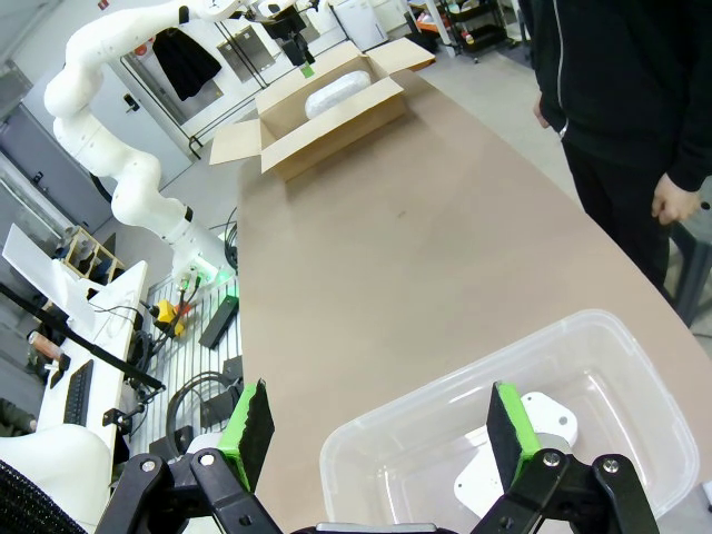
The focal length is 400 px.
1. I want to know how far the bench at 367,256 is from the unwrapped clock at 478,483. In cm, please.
42.0 centimetres or so.
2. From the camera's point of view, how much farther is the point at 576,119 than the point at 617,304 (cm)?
I'd say 15.4 centimetres.
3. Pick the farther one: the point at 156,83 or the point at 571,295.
The point at 156,83 lies farther out.
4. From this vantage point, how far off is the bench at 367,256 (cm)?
67.8 centimetres from the camera.
